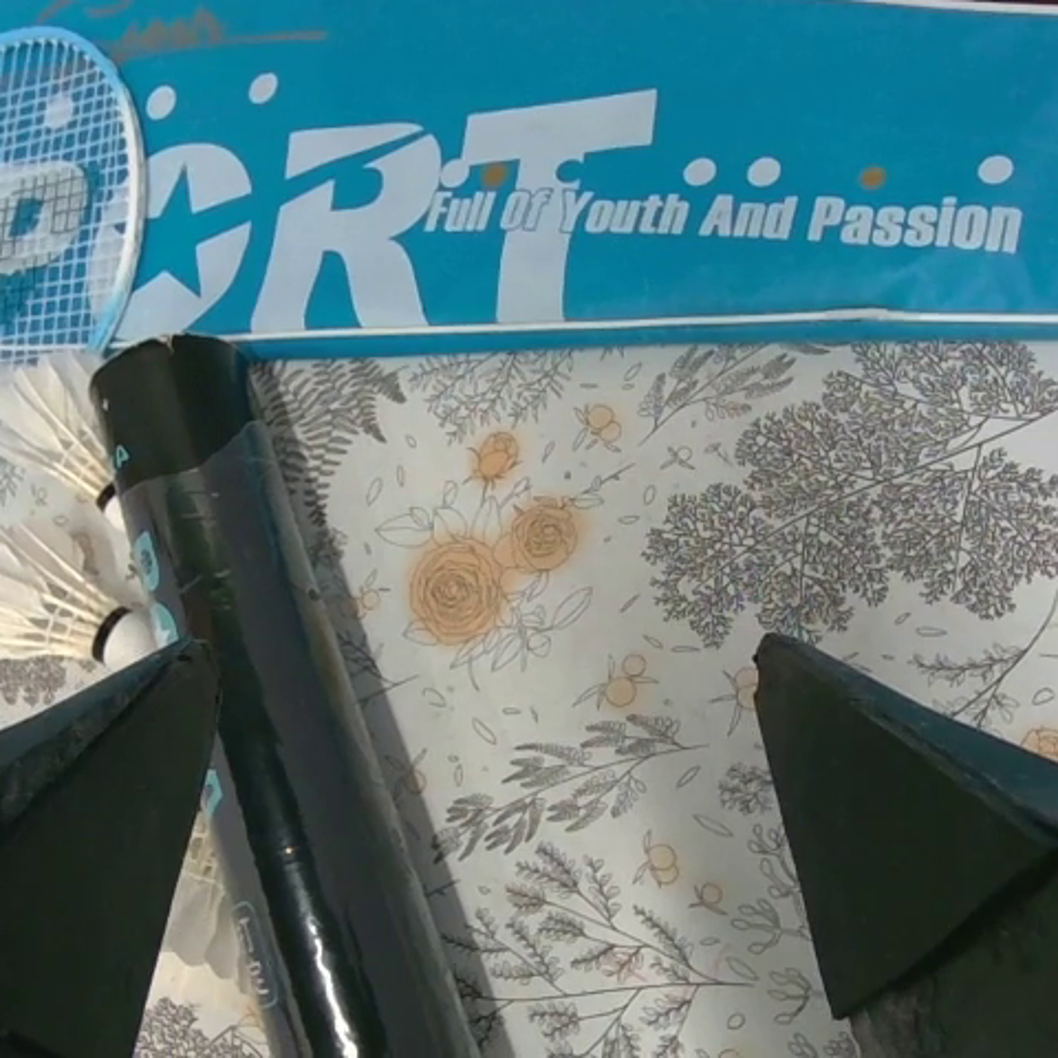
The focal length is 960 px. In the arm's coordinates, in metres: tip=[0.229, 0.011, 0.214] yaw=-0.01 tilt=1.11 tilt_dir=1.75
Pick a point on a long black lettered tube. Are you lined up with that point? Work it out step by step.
Long black lettered tube: at (353, 979)
Where the gripper would land if lowered straight down: (692, 698)
Gap right in the picture ≈ -0.105 m
Gap up in the picture ≈ -0.091 m
Picture right, in the arm's axes = (cos(yaw), sin(yaw)) = (cos(-0.01), sin(-0.01)) = (1.000, -0.010)
Picture up, in the arm's axes = (-sin(yaw), cos(yaw)) = (0.010, 1.000)
Move = gap right · picture right + gap up · picture up = -0.105 · (1.000, -0.010) + (-0.091) · (0.010, 1.000) = (-0.106, -0.090) m
Target = tip + move = (0.229, 0.011) + (-0.106, -0.090) = (0.123, -0.079) m
Distance to move = √((-0.106)² + (-0.090)²) = 0.139 m
Lined up (within 0.02 m)? 0.139 ≥ 0.02, so no
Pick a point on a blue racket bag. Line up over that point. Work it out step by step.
Blue racket bag: at (510, 175)
Where the gripper would land if lowered straight down: (692, 698)
Gap right in the picture ≈ -0.062 m
Gap up in the picture ≈ 0.213 m
Picture right, in the arm's axes = (cos(yaw), sin(yaw)) = (cos(-0.01), sin(-0.01)) = (1.000, -0.010)
Picture up, in the arm's axes = (-sin(yaw), cos(yaw)) = (0.010, 1.000)
Move = gap right · picture right + gap up · picture up = -0.062 · (1.000, -0.010) + 0.213 · (0.010, 1.000) = (-0.060, 0.214) m
Target = tip + move = (0.229, 0.011) + (-0.060, 0.214) = (0.169, 0.225) m
Distance to move = √((-0.060)² + 0.214²) = 0.222 m
Lined up to begin with (within 0.02 m)? 0.222 ≥ 0.02, so no
